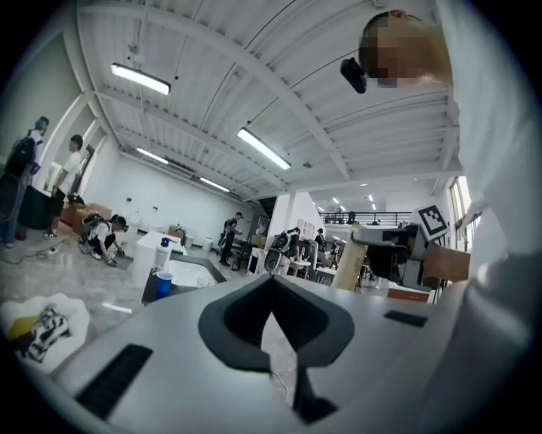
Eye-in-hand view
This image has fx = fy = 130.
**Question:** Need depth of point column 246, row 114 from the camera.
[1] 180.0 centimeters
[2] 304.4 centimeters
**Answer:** [1]

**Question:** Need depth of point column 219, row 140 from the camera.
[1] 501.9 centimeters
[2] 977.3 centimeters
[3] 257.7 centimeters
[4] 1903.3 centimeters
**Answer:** [3]

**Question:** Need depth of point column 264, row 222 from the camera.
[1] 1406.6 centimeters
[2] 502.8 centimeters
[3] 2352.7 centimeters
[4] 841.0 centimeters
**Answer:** [2]

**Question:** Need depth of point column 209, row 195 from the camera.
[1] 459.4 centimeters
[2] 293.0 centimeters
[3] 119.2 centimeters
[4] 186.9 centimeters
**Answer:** [1]

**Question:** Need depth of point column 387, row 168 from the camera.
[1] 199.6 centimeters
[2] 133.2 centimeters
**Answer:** [1]

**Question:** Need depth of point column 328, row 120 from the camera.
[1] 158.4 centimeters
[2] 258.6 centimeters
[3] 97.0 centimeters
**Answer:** [1]

